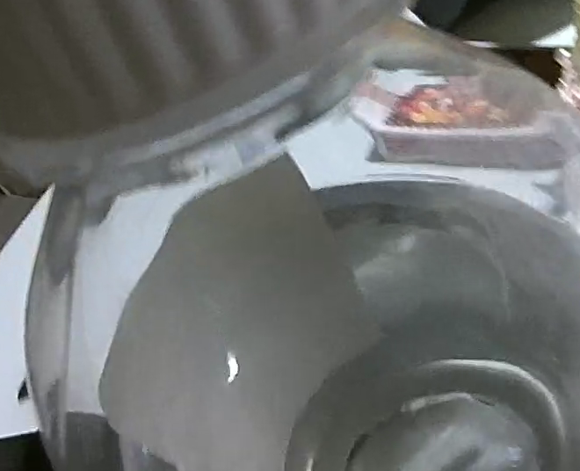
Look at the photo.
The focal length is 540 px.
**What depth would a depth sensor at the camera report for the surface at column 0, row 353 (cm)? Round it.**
It's roughly 25 centimeters from the lens.

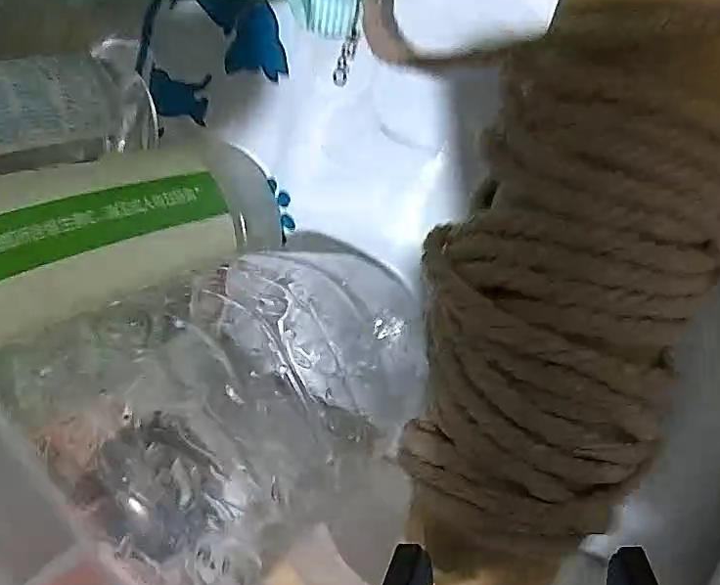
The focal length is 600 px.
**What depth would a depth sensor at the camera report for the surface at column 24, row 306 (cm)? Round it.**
It's roughly 12 centimeters from the lens.

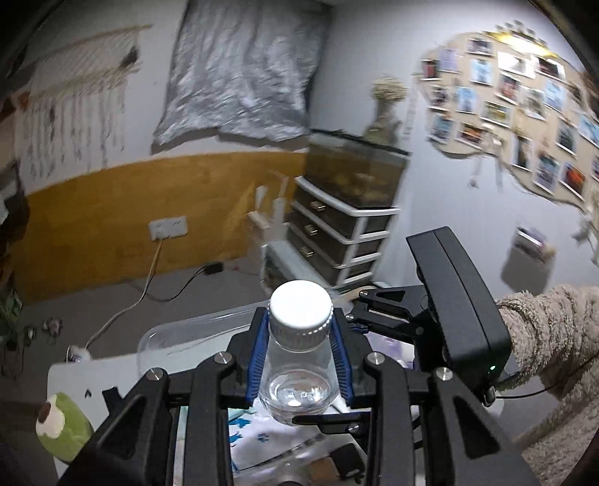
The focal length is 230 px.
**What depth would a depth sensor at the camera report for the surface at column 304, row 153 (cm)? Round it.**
It's roughly 104 centimeters from the lens.

